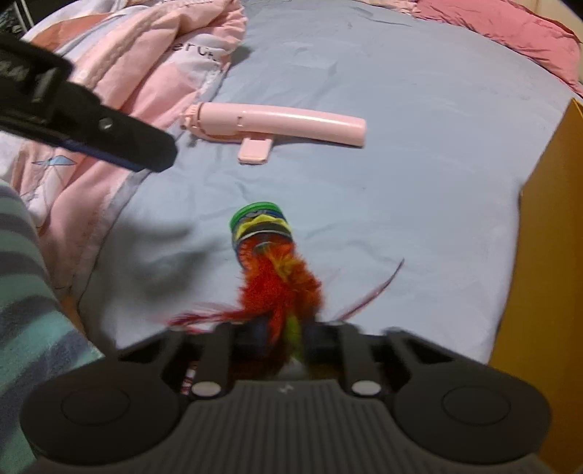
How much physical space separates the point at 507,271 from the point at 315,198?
0.171 m

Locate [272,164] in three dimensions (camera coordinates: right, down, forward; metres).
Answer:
(-0.012, -0.072, 0.243)

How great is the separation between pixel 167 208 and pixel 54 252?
4.90 inches

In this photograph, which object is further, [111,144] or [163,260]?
[163,260]

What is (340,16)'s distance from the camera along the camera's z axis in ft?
1.668

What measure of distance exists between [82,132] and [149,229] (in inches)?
6.41

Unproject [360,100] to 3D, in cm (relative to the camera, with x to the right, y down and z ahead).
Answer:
(8.9, -17.1, 28.6)

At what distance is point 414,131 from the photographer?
9.85 inches

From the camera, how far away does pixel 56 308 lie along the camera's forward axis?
0.469 ft

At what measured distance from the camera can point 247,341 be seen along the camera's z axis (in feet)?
0.286

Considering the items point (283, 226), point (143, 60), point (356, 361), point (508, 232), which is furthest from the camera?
point (143, 60)

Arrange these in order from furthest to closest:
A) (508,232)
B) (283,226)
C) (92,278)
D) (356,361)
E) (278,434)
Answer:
1. (92,278)
2. (508,232)
3. (283,226)
4. (356,361)
5. (278,434)

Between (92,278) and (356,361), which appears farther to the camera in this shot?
(92,278)

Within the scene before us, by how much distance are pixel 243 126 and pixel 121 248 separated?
16.1 cm

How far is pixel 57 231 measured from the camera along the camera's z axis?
19.4 cm

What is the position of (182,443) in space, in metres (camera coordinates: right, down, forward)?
(-0.019, 0.037, 0.038)

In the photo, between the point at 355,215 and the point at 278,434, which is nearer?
the point at 278,434

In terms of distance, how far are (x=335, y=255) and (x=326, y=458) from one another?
16.1 cm

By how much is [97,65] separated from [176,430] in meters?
0.332

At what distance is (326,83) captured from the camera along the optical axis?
0.314 meters

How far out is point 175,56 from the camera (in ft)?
0.896

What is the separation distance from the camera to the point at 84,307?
0.196 m

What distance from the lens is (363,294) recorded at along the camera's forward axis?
175 mm
